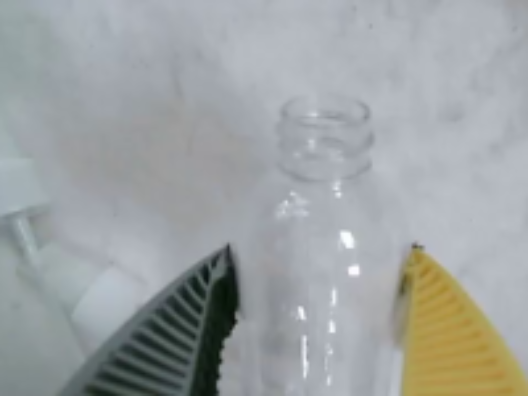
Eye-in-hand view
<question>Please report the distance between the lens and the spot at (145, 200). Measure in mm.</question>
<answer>About 185 mm from the camera.</answer>
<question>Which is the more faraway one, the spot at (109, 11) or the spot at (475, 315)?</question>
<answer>The spot at (109, 11) is the more distant one.</answer>
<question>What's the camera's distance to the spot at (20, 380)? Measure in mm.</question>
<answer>Maybe 209 mm.</answer>
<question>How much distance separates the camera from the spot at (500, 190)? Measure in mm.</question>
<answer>167 mm, roughly.</answer>
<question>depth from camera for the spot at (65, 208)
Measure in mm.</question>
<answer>Roughly 190 mm from the viewpoint.</answer>
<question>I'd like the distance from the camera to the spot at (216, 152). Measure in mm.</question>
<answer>About 180 mm.</answer>
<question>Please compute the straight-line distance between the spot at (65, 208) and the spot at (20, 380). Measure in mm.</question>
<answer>Approximately 75 mm.</answer>
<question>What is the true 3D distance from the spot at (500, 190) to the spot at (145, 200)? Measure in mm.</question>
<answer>That's roughly 125 mm.</answer>
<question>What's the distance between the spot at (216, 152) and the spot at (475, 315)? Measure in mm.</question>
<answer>roughly 107 mm</answer>
